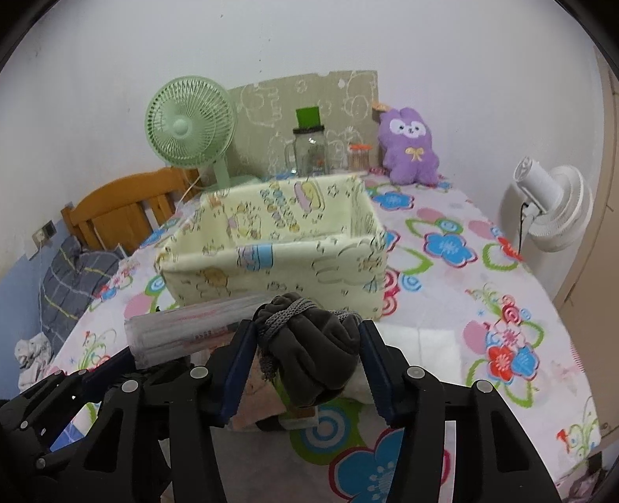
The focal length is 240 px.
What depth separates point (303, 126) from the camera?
478 millimetres

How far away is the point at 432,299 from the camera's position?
0.751 feet

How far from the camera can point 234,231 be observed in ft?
1.082

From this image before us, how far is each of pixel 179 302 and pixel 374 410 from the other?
7.66 inches

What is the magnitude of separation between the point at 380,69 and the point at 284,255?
601 millimetres

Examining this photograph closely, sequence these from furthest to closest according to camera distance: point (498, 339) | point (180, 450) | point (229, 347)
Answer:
point (498, 339) > point (229, 347) > point (180, 450)

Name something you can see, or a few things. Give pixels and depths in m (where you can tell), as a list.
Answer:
- flowered cloth (466, 270): 0.255 m
- white fan (552, 207)
- purple plush toy (411, 152): 0.474 m

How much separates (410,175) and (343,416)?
49.0 cm

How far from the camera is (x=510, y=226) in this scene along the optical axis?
2.172 feet

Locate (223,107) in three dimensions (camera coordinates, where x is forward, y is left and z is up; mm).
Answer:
(399, 169, 291)

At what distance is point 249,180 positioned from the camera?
61.3 centimetres

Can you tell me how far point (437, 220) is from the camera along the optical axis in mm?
360

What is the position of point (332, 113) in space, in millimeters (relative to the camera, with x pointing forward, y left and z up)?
(565, -61, 367)

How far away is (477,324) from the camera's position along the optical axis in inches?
7.50

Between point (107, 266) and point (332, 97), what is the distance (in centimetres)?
99.5

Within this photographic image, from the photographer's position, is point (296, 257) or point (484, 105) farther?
point (484, 105)

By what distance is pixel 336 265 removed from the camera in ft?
0.582

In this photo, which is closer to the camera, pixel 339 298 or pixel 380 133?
pixel 339 298
